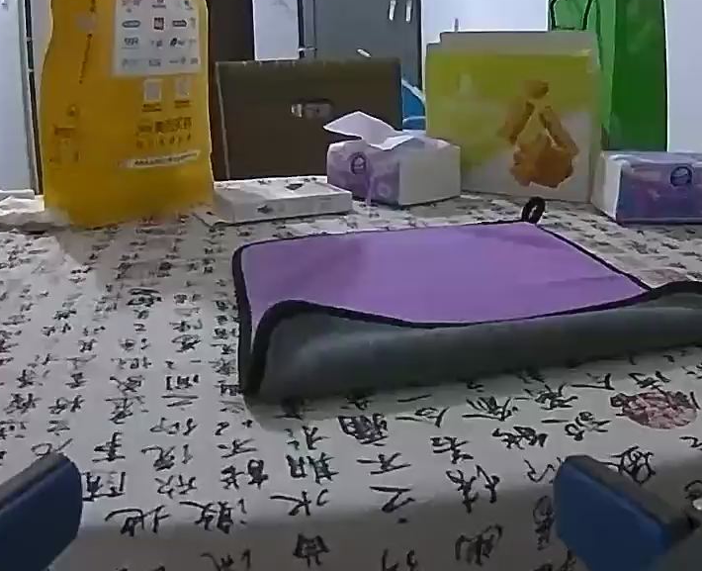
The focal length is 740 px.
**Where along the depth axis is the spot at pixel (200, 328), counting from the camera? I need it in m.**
Roughly 0.468 m.

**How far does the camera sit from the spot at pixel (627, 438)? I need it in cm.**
Roughly 31.6 cm from the viewpoint.

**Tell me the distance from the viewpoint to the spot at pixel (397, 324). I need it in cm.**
40.9 cm or so.

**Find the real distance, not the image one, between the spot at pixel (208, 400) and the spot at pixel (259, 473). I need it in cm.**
Looks like 7.9 cm.

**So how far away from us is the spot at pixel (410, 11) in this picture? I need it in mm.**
The spot at pixel (410, 11) sits about 3344 mm away.

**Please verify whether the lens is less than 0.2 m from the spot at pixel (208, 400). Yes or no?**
no

